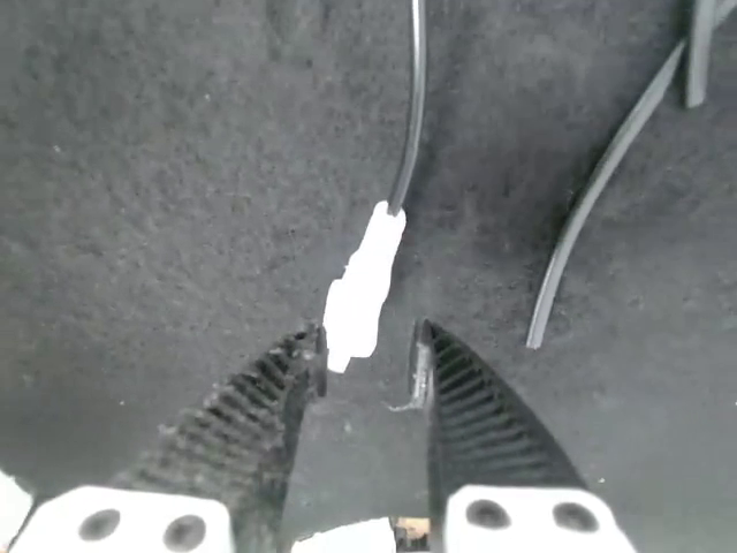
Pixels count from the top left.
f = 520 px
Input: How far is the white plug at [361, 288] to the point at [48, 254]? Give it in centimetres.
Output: ~8.5 cm
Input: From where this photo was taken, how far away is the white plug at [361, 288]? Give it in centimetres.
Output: ~14.1 cm
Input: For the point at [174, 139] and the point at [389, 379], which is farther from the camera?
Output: The point at [389, 379]
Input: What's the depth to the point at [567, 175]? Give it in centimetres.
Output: ~12.6 cm
